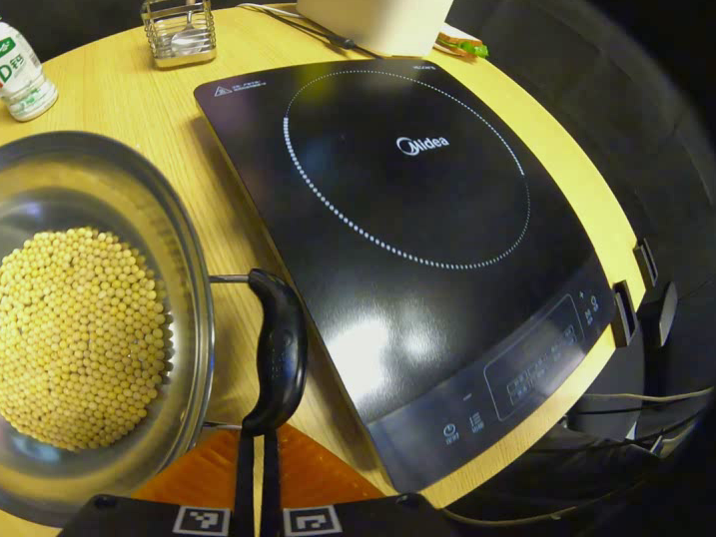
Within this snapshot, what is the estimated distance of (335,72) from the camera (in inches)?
8.73

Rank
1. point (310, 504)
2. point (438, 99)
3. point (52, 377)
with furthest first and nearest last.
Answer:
point (438, 99) → point (52, 377) → point (310, 504)

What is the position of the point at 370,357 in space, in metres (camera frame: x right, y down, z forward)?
(0.008, 0.050, 0.155)

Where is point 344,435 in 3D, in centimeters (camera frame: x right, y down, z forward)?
(-0.1, 11.9, 17.8)

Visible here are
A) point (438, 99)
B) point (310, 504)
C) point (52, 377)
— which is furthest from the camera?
point (438, 99)

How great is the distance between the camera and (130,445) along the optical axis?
0.402ft

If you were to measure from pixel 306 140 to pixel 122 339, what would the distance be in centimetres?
18.4

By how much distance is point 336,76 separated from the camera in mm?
219

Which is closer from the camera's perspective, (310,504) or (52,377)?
(310,504)

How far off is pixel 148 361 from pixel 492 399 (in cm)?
21.1

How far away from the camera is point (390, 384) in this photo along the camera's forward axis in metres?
0.154

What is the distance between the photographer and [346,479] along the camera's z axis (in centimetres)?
8.4

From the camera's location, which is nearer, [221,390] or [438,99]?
[221,390]

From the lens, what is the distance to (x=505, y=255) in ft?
0.663

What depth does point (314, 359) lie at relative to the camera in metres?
0.186

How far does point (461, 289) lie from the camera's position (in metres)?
0.183

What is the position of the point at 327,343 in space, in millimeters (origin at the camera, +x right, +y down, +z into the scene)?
(-14, 41, 151)

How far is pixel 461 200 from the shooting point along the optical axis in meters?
0.205

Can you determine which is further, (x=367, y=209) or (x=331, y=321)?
(x=367, y=209)

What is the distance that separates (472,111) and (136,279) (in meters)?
0.314

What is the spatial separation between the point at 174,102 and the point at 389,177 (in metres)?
0.232

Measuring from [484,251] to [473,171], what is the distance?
0.070m

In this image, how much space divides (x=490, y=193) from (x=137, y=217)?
0.238 meters
